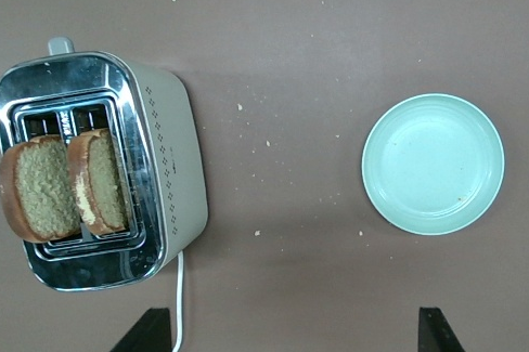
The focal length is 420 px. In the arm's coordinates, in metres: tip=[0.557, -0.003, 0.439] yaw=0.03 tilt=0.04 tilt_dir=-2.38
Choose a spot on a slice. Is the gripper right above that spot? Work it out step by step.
Slice: pixel (40, 211)
Going straight down, the gripper lands at: (324, 165)
Gap right in the image ≈ -0.270 m
Gap up in the image ≈ -0.012 m
Image right, in the arm's axes = (cos(yaw), sin(yaw)) = (cos(0.03), sin(0.03)) = (1.000, 0.030)
Image up, in the arm's axes = (-sin(yaw), cos(yaw)) = (-0.030, 1.000)
Move = gap right × image right + gap up × image up = -0.270 × (1.000, 0.030) + (-0.012) × (-0.030, 1.000) = (-0.270, -0.020) m
New position = tip + move = (0.557, -0.003) + (-0.270, -0.020) = (0.287, -0.023) m
Length of the move = √((-0.270)² + (-0.020)²) = 0.271 m
Lined up (within 0.02 m)? 0.271 ≥ 0.02, so no
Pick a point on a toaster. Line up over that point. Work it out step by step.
Toaster: pixel (66, 93)
Going straight down, the gripper lands at: (324, 165)
Gap right in the image ≈ -0.250 m
Gap up in the image ≈ 0.102 m
Image right, in the arm's axes = (cos(yaw), sin(yaw)) = (cos(0.03), sin(0.03)) = (1.000, 0.030)
Image up, in the arm's axes = (-sin(yaw), cos(yaw)) = (-0.030, 1.000)
Move = gap right × image right + gap up × image up = -0.250 × (1.000, 0.030) + 0.102 × (-0.030, 1.000) = (-0.253, 0.095) m
New position = tip + move = (0.557, -0.003) + (-0.253, 0.095) = (0.304, 0.092) m
Length of the move = √((-0.253)² + 0.095²) = 0.270 m
Lined up before moving (within 0.02 m)? 0.270 ≥ 0.02, so no
